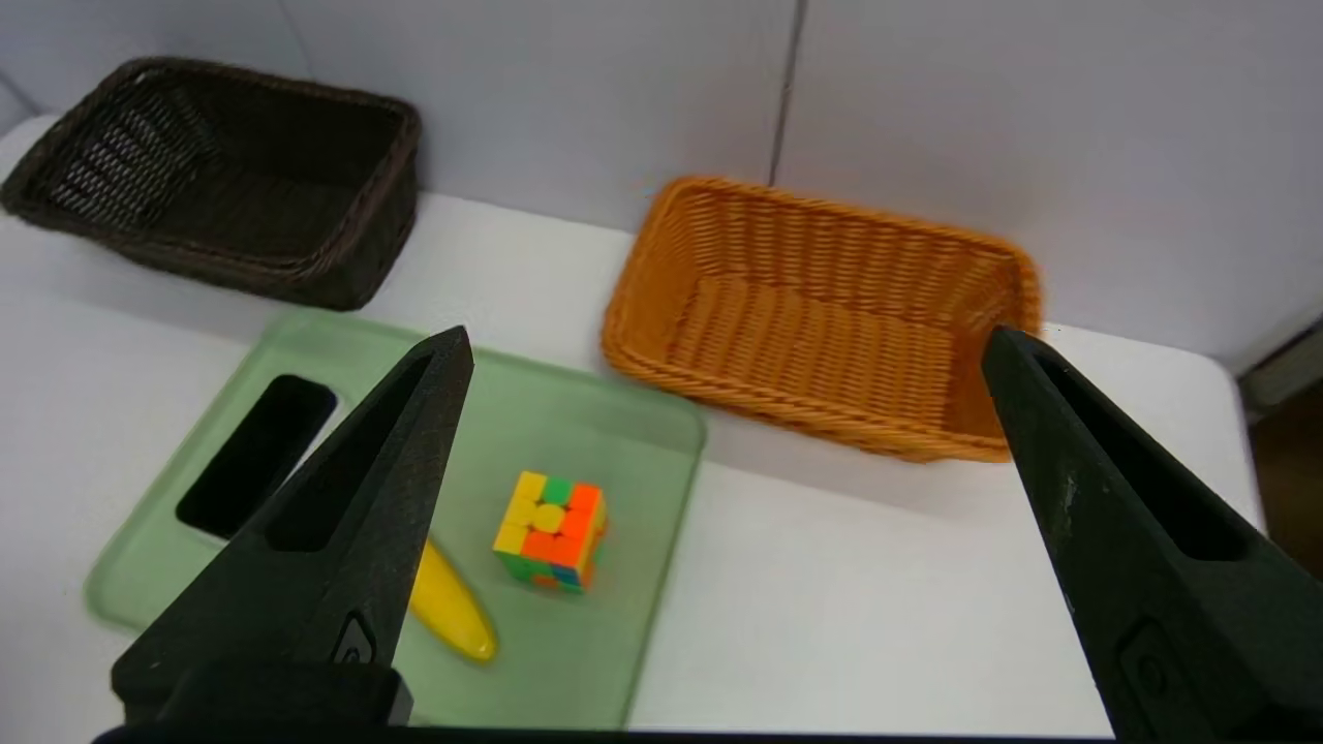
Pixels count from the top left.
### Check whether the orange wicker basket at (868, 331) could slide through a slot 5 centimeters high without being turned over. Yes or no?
No

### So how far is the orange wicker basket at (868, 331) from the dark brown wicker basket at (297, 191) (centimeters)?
56.1 centimeters

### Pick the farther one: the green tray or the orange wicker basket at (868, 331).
The orange wicker basket

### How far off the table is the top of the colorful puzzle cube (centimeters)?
5.7 centimeters

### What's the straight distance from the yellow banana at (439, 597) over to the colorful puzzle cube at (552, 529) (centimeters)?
8.3 centimeters

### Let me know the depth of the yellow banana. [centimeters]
42.4 centimeters

